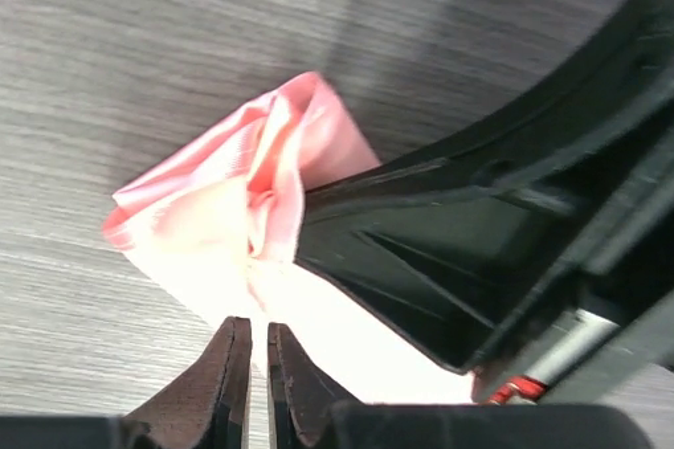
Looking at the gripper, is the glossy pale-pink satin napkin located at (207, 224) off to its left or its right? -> Left.
